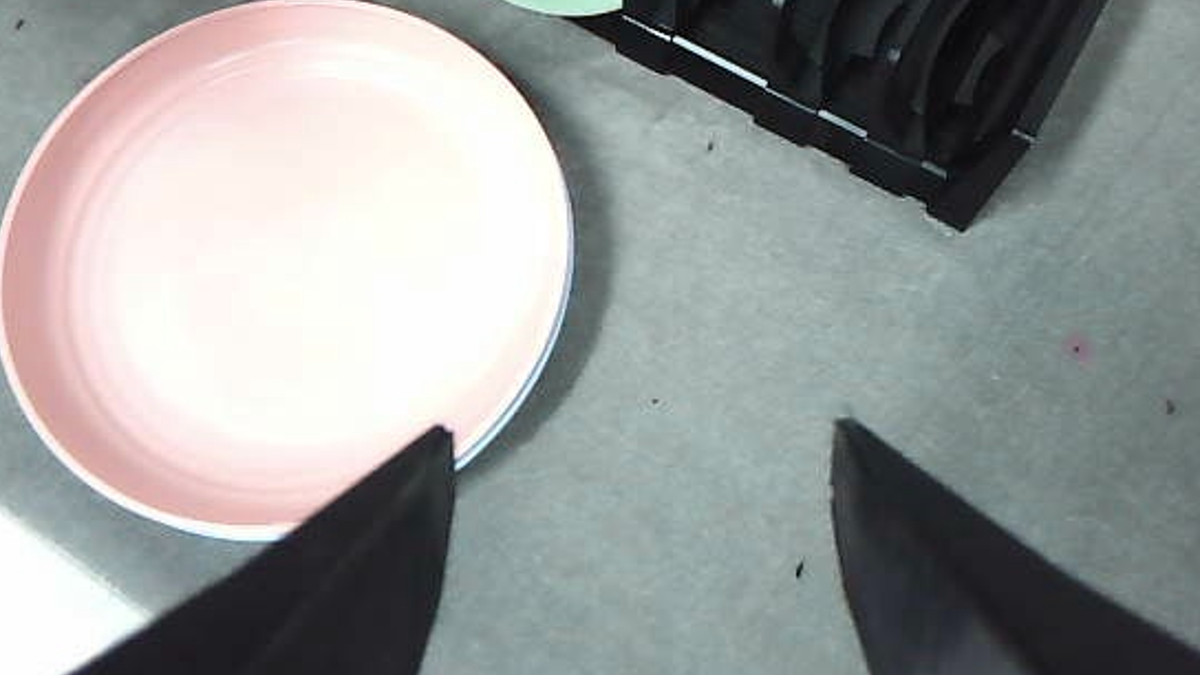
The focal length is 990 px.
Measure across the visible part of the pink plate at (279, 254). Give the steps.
True size ≈ 20.2 cm
Edge pixels: (5, 365), (557, 156)
Size in pixels = √((557 − 5)² + (365 − 156)²) = 590 px
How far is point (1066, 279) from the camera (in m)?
0.382
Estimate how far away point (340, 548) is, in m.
0.090
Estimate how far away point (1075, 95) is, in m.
0.410
